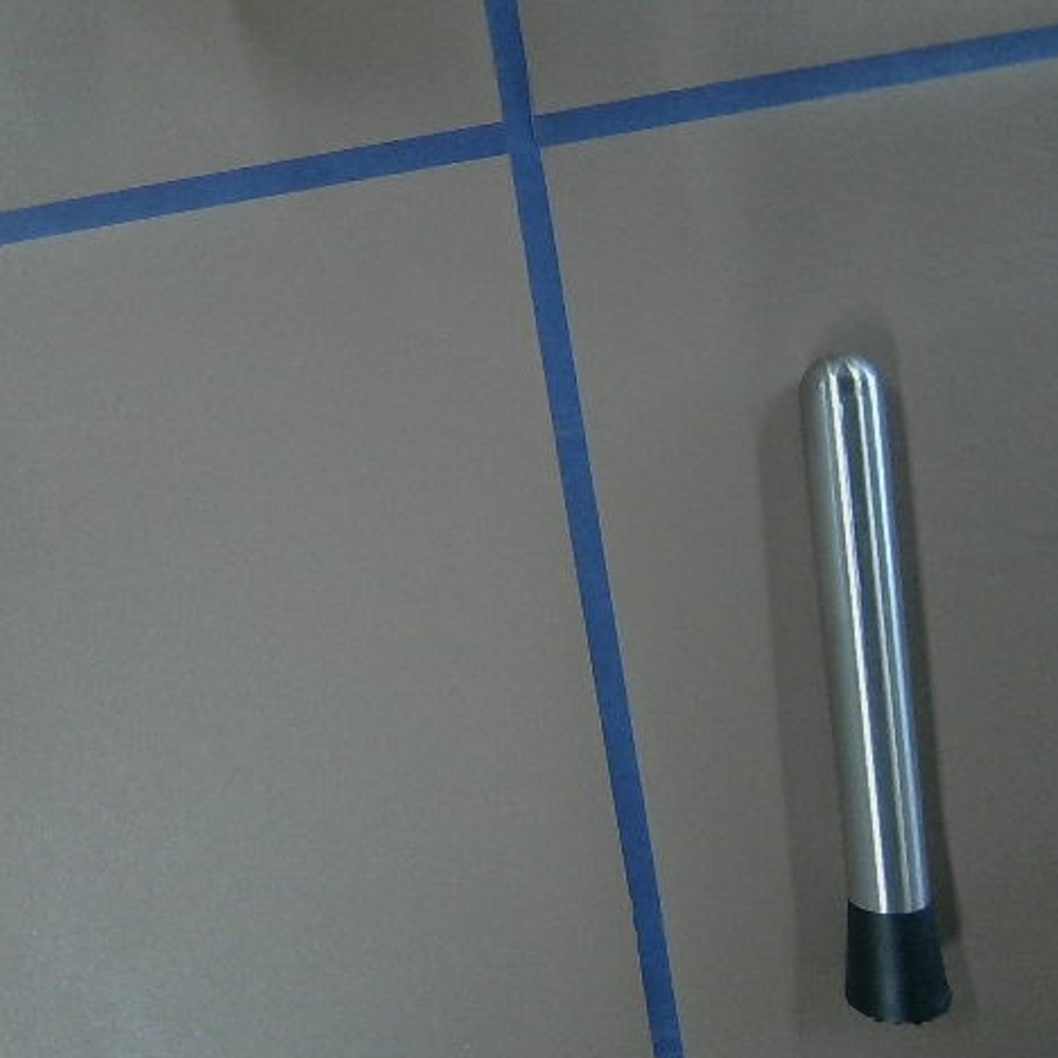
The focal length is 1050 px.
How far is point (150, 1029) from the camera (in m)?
0.36
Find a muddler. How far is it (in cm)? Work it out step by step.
Position in the image: (869, 692)
Edge pixels: (849, 355), (901, 1022)
Span in the image = √((901 - 849)² + (1022 - 355)²) = 669 px
True span ≈ 21.1 cm
Distance from the camera = focal length × true span / span in the image = 1050 × 21.1 / 669 = 33.1 cm
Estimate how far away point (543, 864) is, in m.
0.35
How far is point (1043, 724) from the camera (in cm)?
34.5
